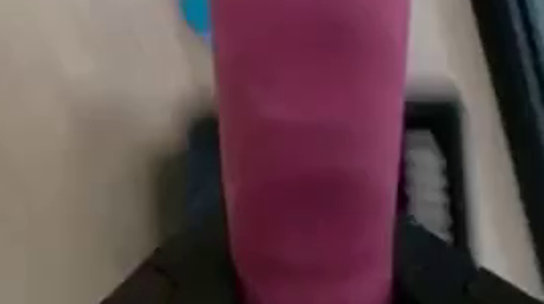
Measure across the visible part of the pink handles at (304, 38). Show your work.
True size ≈ 1.8 cm
Edges: (214, 38), (406, 38)
Size in the image = 406 - 214 = 192 px
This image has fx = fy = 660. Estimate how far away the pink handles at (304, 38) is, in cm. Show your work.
Depth = focal length × true size / size in the image = 660 × 1.8 / 192 = 6.2 cm
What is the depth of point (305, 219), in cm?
6.4
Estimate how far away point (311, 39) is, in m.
0.058
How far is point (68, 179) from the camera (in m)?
0.217
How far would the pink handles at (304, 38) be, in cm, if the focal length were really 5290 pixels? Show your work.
Depth = focal length × true size / size in the image = 5290 × 1.8 / 192 = 49.6 cm
